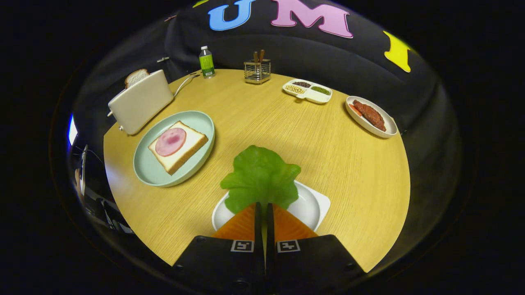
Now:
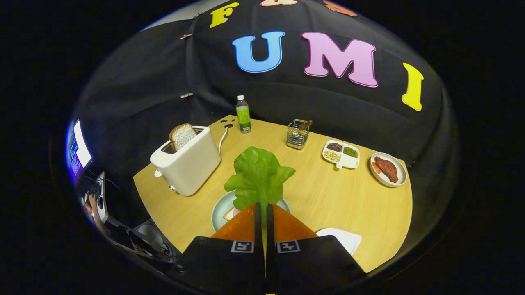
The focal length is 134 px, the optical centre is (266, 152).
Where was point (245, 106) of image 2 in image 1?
[208, 54]
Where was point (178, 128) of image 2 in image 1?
[133, 74]
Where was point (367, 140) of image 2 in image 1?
[344, 88]
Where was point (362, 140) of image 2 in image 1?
[338, 86]
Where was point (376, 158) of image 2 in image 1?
[355, 101]
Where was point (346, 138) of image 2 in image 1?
[318, 81]
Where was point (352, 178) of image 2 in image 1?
[320, 113]
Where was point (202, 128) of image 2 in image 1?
[157, 72]
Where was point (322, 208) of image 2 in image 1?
[268, 140]
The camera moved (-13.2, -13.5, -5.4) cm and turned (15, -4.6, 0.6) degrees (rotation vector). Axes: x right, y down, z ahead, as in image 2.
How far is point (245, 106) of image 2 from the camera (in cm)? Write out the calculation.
Match in image 1: (208, 54)
Lens distortion: too large to triangulate
Depth by eye: about 60.3 cm
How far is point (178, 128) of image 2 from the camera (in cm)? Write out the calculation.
Match in image 1: (133, 74)
Lens distortion: too large to triangulate
Depth by eye: about 31.7 cm
